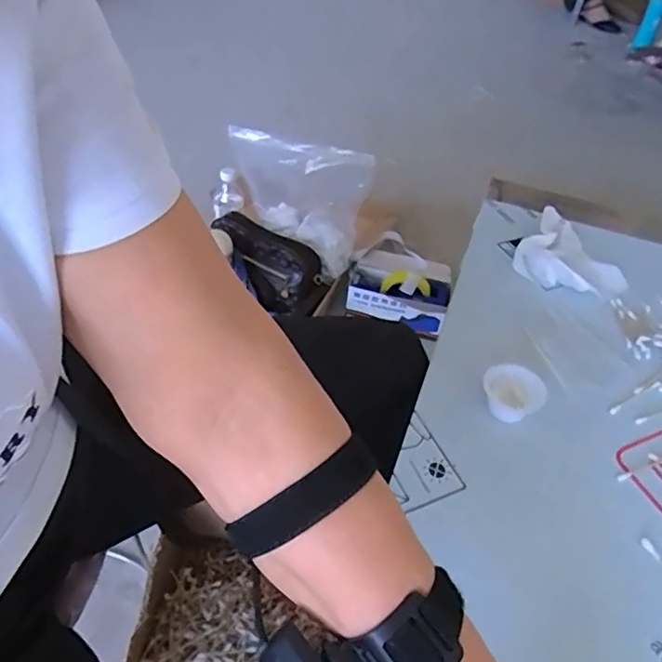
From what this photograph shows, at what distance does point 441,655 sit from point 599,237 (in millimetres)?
631

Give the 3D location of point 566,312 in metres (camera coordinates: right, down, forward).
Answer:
(0.252, -0.019, 0.610)

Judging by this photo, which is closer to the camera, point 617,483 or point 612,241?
point 617,483

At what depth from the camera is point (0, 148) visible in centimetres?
17.1

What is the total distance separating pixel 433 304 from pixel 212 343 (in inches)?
36.92

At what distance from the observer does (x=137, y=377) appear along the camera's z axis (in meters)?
0.245

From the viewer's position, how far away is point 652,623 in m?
0.396

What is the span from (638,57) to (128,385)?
2801 mm

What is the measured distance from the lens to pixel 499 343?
583 mm

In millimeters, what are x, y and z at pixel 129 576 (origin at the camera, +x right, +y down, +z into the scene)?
(-289, 353, 817)

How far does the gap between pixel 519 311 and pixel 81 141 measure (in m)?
0.514

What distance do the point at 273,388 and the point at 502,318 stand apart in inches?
16.39

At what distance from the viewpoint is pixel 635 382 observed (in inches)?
21.42

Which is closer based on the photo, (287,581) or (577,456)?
(287,581)

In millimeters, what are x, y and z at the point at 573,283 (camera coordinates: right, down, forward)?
(265, -52, 624)

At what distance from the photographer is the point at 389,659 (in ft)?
0.828

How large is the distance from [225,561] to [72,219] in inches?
27.86

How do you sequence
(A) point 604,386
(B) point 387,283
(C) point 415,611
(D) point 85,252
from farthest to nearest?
(B) point 387,283 > (A) point 604,386 > (C) point 415,611 > (D) point 85,252

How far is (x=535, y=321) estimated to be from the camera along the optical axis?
598mm

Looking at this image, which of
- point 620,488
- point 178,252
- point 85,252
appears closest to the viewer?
point 85,252

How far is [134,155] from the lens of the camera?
0.703ft

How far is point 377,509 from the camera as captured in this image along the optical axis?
268mm

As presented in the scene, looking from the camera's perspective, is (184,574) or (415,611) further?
(184,574)
